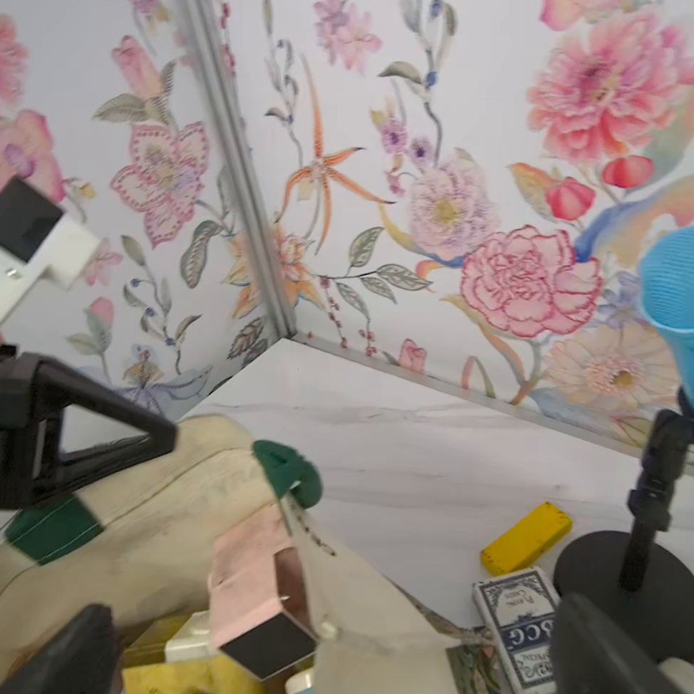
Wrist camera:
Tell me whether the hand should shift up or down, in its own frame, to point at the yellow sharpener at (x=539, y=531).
Shift down.
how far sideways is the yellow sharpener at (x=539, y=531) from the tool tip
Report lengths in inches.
It comes to 7.9 inches to the right.
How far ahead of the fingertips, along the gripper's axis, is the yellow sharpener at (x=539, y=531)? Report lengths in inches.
Around 11.1 inches to go.
